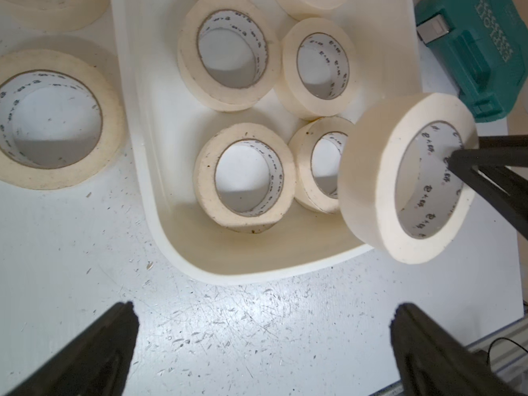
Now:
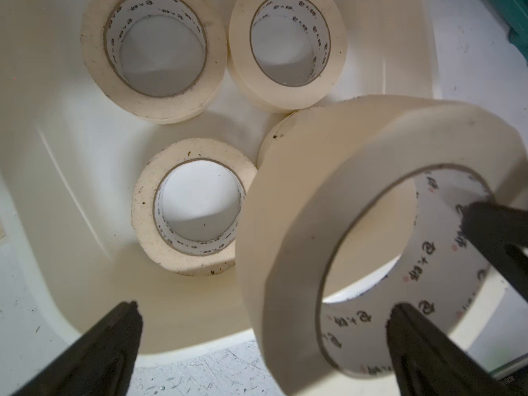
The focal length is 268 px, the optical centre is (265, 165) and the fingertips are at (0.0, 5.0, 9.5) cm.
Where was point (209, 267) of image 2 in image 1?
[251, 227]
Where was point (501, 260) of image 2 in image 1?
[470, 177]
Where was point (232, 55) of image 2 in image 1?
[283, 67]
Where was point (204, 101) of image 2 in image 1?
[260, 97]
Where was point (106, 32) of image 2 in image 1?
[199, 32]
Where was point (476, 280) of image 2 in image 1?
[456, 196]
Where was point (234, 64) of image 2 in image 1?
[284, 74]
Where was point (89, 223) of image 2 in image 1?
[160, 178]
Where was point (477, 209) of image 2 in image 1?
[457, 152]
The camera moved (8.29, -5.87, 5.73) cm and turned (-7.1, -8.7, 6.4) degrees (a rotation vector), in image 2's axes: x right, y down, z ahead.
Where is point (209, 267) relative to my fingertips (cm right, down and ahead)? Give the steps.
Match in image 1: (251, 227)
Lens distortion: small
With the camera's turn undone = (251, 227) rotated by (7.1, 8.7, -6.4) degrees = (297, 192)
Parallax in x = 297 - 209 = 88 px
Pixels from centre = 297 - 265 = 32 px
Depth = (focal length * move right - pixels from centre * move ahead) / parallax = (268 * 8.29 - 32 * 5.73) / 88 = (2221.72 - 183.36) / 88 = 2038.36 / 88 = 23.2 cm
Right of the camera: about -4.8 cm
Down from the camera: about 8.3 cm
Offset = (right, down, depth) - fingertips = (-4.8, 8.3, 23.2) - (0.0, 5.0, 9.5) = (-4.8, 3.3, 13.7) cm
Between the fingers? no
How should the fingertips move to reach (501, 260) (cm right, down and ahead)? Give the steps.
Match in image 1: (470, 177)
Lens distortion: small
With the camera's turn undone = (470, 177) rotated by (7.1, 8.7, -6.4) degrees = (544, 114)
Parallax in y = 114 - 260 = -146 px
Pixels from centre = 114 - 165 = -51 px
Depth = (focal length * move down - pixels from centre * move ahead) / parallax = (268 * (-5.87) - (-51) * 5.73) / (-146) = (-1573.16 - (-292.23)) / (-146) = -1280.93 / (-146) = 8.8 cm
Right of the camera: about 7.8 cm
Down from the camera: about 2.9 cm
Offset = (right, down, depth) - fingertips = (7.8, 2.9, 8.8) - (0.0, 5.0, 9.5) = (7.8, -2.1, -0.7) cm
Between the fingers? no
